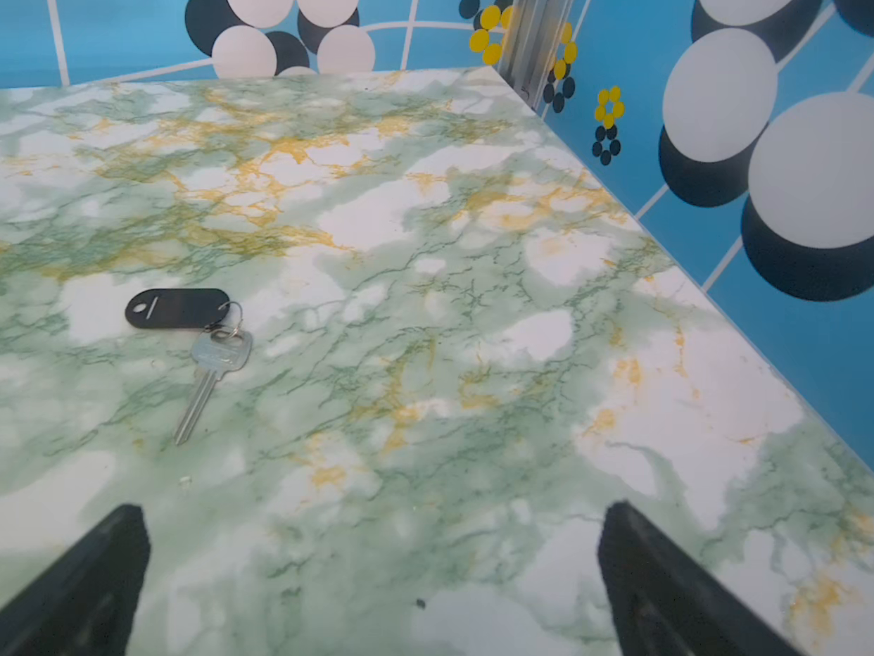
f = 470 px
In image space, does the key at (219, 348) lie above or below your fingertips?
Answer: above
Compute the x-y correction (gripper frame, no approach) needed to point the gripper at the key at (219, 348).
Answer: 6.6 cm left and 4.1 cm down
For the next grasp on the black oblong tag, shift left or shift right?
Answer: left
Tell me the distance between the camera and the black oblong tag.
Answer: 22.2 cm
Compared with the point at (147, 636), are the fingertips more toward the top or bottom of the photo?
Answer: top
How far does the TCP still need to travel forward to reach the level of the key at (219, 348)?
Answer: 11.1 cm
